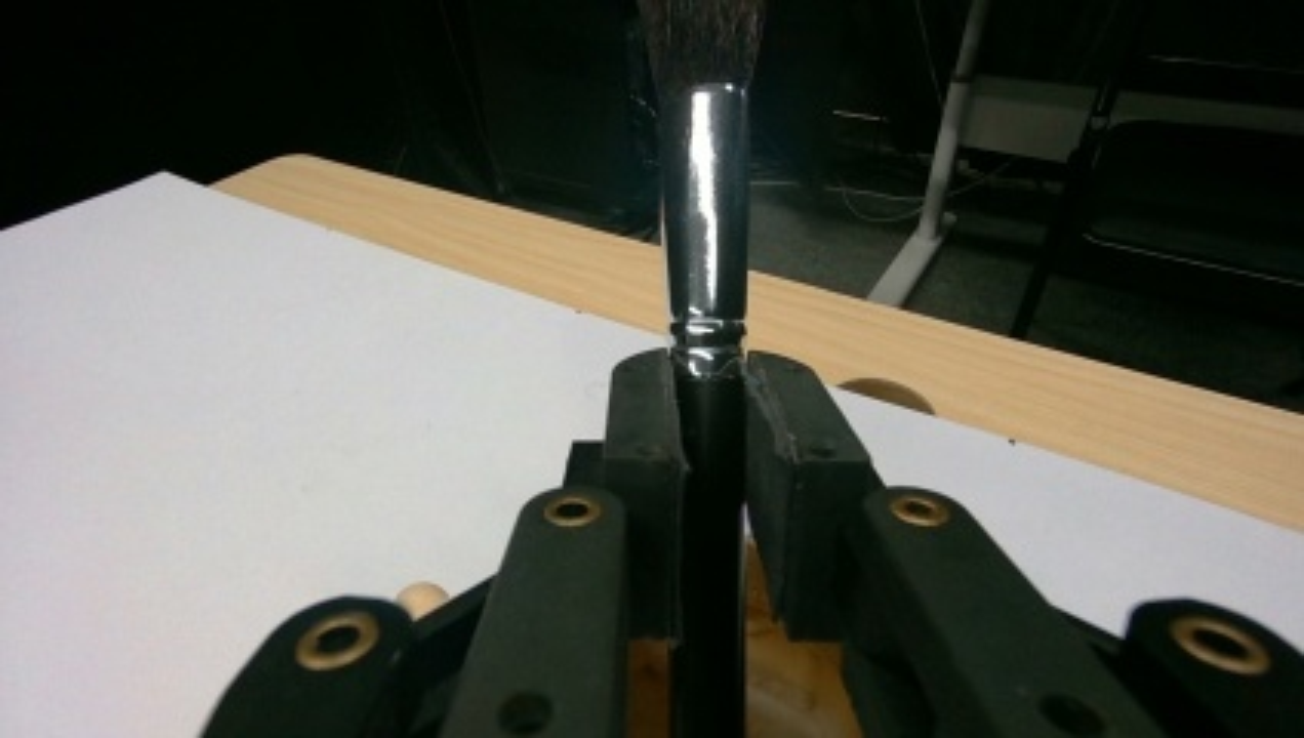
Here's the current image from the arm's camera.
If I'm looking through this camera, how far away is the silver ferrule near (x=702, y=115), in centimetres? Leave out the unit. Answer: 8.6
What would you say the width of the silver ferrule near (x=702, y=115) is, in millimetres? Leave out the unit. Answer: 11
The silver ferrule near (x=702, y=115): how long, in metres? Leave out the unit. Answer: 0.037
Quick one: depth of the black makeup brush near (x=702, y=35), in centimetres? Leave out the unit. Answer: 8.6
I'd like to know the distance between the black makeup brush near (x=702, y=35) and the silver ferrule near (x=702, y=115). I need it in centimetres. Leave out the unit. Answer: 1.0
